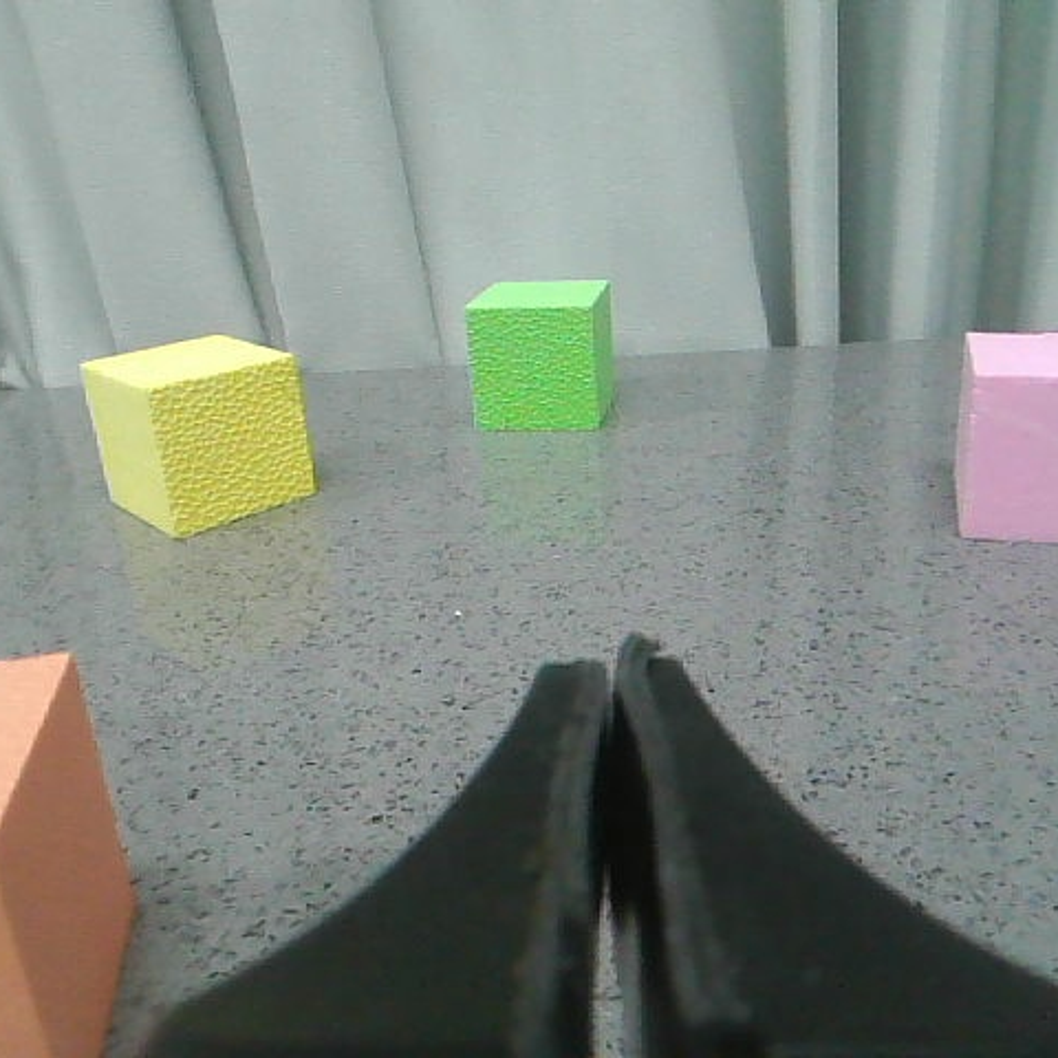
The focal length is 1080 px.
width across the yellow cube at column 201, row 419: 8.3 cm
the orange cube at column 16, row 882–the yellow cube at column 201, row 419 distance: 26.6 cm
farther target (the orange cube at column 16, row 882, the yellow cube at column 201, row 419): The yellow cube
